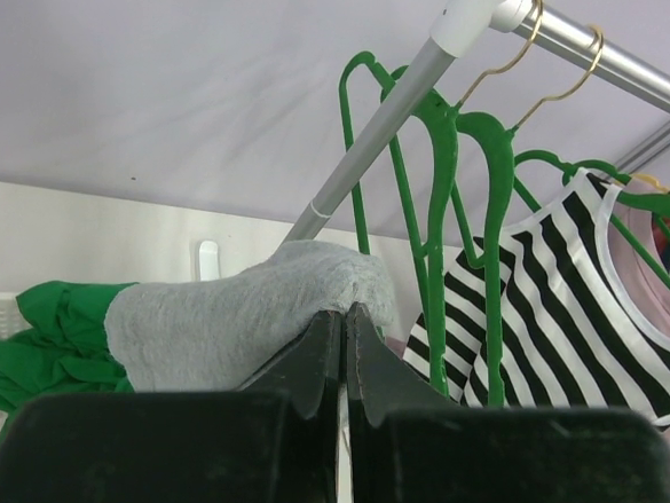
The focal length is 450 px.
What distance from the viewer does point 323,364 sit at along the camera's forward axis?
3.57 inches

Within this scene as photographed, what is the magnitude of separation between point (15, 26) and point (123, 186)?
10.15 inches

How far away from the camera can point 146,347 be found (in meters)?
0.20

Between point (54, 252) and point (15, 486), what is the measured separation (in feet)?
2.25

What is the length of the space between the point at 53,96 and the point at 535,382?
27.26 inches

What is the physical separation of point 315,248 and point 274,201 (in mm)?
631

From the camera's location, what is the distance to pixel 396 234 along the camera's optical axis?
94.7 cm

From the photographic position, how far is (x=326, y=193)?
35.6 cm

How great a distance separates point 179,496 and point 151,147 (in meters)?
0.69

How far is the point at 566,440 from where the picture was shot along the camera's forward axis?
0.03m

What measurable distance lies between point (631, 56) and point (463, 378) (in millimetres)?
497

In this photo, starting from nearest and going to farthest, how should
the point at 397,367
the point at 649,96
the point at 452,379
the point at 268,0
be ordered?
1. the point at 397,367
2. the point at 649,96
3. the point at 268,0
4. the point at 452,379

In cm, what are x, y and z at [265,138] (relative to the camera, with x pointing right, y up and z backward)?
(-10.4, 16.9, -67.0)

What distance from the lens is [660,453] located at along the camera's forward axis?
0.03 m

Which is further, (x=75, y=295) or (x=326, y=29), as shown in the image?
(x=326, y=29)

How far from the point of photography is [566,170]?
537 mm

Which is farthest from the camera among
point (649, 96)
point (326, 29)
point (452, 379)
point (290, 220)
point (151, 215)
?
point (290, 220)

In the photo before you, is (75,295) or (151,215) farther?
(151,215)

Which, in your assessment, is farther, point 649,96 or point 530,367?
point 530,367

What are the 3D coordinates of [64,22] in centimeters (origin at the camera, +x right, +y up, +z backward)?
(-29.2, 24.7, -48.4)

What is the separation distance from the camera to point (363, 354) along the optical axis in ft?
0.32

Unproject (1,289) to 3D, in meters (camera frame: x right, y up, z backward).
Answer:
(-0.415, -0.047, -0.557)

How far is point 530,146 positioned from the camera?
79.9cm
